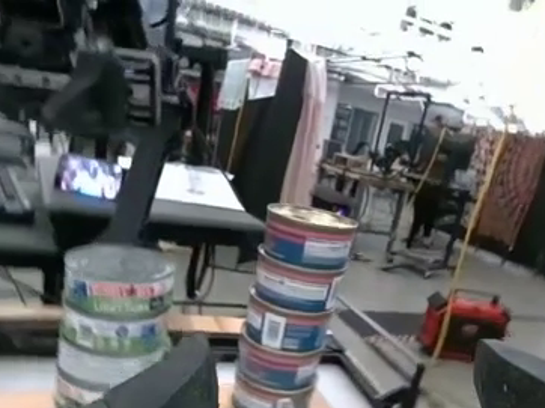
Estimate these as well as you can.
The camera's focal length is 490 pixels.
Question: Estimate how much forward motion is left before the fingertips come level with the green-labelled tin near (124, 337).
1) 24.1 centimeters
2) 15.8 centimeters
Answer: 1

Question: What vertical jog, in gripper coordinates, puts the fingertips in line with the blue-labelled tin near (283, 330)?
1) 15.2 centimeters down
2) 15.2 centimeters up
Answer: 1

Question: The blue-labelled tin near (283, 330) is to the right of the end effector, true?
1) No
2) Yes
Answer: 1

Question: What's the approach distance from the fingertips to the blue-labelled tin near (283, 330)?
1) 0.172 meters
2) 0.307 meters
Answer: 2

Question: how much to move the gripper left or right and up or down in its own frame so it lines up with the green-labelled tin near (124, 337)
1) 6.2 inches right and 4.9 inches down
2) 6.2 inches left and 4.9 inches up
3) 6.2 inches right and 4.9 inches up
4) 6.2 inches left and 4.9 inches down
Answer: 4

